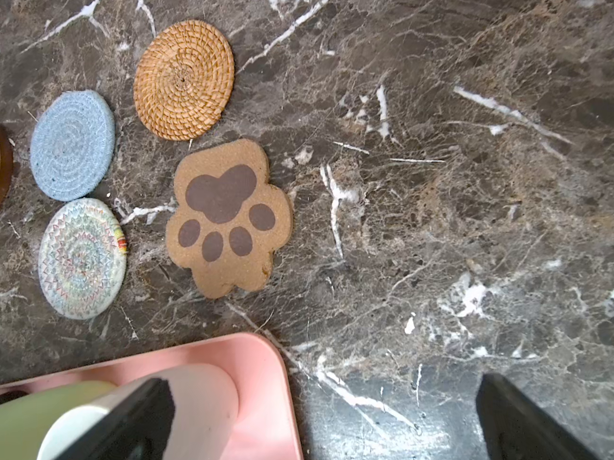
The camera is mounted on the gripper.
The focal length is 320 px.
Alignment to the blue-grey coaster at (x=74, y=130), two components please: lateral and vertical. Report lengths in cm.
The move is 25.4 centimetres left and 1.4 centimetres up.
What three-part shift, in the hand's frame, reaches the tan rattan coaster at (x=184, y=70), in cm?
To get to the tan rattan coaster at (x=184, y=70): 13.1 centimetres left, 6.6 centimetres up and 25.4 centimetres forward.
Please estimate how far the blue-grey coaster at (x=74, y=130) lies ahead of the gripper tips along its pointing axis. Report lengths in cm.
About 25.7 centimetres along the axis.
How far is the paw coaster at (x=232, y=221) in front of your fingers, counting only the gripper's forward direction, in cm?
17.4 centimetres from the fingertips.
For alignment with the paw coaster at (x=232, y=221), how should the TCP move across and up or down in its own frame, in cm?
To center the paw coaster at (x=232, y=221) on the tool axis, the gripper moves 7.9 centimetres left and 3.8 centimetres down.
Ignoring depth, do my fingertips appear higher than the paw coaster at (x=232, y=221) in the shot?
No.
